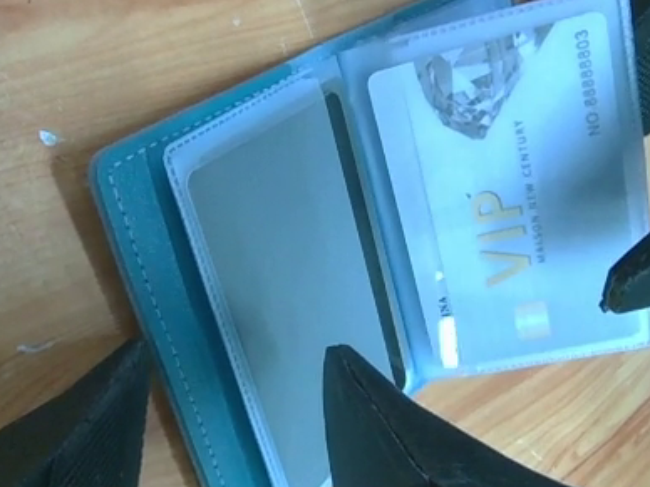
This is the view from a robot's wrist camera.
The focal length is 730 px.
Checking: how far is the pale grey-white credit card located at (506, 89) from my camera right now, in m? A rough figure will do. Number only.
0.17

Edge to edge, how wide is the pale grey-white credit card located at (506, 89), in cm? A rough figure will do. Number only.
6

